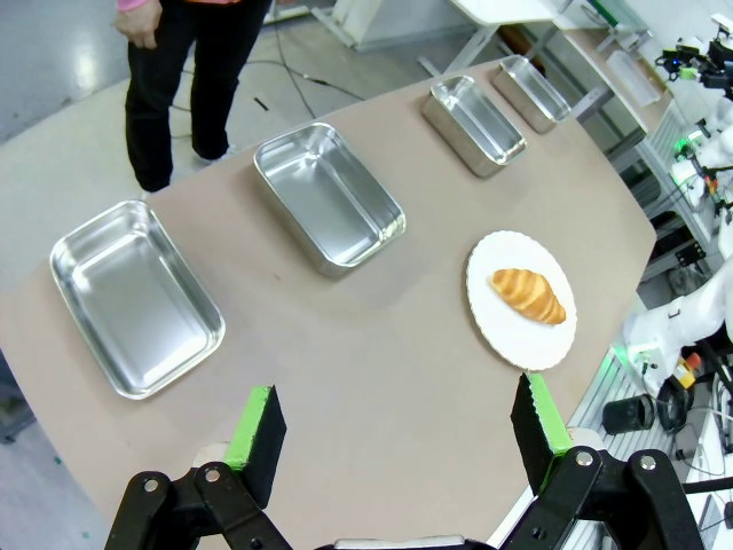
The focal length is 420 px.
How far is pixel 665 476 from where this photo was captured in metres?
0.077

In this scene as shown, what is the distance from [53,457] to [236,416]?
1065mm

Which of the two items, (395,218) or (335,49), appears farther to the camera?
(335,49)

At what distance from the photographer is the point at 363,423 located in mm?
455

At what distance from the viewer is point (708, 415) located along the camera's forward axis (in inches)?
35.33

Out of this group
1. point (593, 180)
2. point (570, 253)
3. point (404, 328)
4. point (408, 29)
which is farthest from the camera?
point (408, 29)

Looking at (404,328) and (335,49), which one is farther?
(335,49)

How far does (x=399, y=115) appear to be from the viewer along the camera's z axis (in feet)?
2.156

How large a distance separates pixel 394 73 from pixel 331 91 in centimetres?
43.8

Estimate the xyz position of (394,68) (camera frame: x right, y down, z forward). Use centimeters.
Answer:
(15.4, -117.0, 207.9)

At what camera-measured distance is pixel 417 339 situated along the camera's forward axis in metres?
0.521

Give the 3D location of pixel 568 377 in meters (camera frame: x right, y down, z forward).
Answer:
(0.326, 0.155, 0.604)

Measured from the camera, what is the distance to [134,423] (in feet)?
1.179

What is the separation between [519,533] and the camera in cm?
7.0

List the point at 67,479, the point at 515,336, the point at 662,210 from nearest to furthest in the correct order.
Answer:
the point at 515,336 → the point at 67,479 → the point at 662,210

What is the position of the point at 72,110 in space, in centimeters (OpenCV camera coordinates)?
(-121.4, -70.4, 130.7)

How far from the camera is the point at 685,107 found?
205.3cm

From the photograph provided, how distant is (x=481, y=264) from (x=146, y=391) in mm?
470

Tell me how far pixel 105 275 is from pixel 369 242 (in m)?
0.329

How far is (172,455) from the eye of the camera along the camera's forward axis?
1.192ft

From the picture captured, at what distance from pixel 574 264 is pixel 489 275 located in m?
0.232

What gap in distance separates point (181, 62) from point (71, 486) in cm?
124.8

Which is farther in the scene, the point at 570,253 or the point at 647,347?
the point at 647,347
